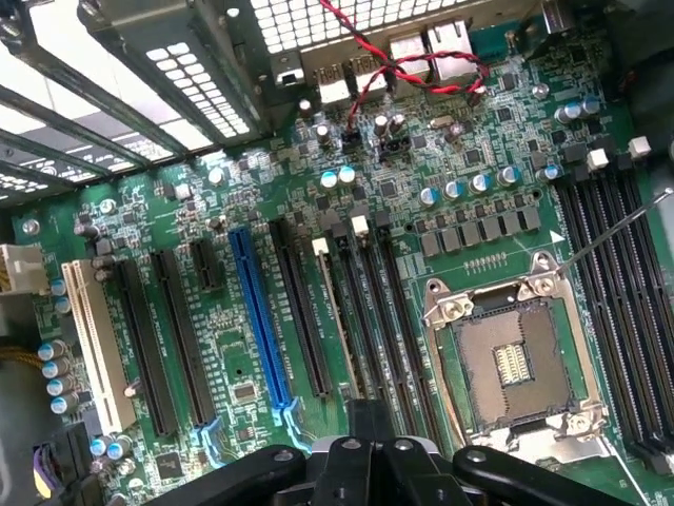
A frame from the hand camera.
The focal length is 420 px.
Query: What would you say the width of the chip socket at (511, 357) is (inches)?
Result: roughly 1.9 inches
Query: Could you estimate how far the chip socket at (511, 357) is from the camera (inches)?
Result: roughly 8.2 inches
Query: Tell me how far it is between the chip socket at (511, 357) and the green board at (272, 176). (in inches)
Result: roughly 6.0 inches
